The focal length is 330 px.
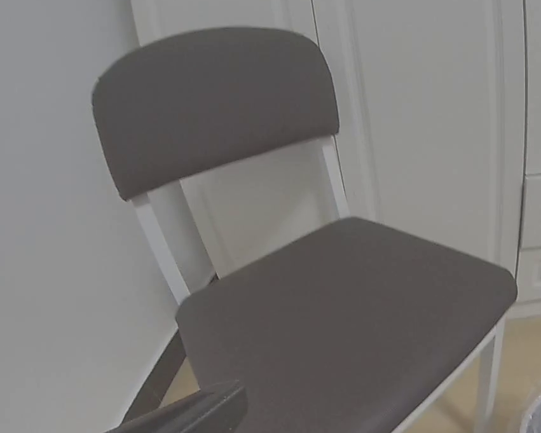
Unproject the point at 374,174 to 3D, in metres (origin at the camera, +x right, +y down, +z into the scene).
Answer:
(0.215, -0.090, 0.670)

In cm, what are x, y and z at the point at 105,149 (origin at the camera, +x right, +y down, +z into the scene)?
(-23.2, -9.1, 46.2)

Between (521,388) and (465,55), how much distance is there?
0.75m

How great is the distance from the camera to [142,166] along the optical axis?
47.1 centimetres

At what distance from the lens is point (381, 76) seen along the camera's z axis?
57.8cm

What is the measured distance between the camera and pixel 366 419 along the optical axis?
25.0cm

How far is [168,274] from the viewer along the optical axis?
535 millimetres

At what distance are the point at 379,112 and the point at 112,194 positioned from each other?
2.341 ft

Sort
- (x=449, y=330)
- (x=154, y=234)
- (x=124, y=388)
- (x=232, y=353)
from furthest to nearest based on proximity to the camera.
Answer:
(x=124, y=388)
(x=154, y=234)
(x=232, y=353)
(x=449, y=330)

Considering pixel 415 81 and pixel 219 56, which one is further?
pixel 415 81

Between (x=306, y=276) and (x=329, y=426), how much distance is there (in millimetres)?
244

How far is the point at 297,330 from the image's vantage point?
0.38 meters

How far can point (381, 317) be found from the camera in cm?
35.4

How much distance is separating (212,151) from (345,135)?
11.21 inches

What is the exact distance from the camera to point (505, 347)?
26.01 inches

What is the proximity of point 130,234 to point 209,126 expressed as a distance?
57.2 centimetres

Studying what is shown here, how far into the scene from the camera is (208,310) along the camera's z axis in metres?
0.48

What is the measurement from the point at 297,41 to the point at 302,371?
0.50 metres

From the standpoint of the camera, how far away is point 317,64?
1.812 ft

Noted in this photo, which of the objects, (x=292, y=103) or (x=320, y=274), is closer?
(x=320, y=274)

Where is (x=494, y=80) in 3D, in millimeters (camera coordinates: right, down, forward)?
(405, -271, 500)

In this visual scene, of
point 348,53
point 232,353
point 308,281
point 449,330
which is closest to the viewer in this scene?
point 449,330

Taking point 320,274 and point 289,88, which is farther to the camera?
point 289,88
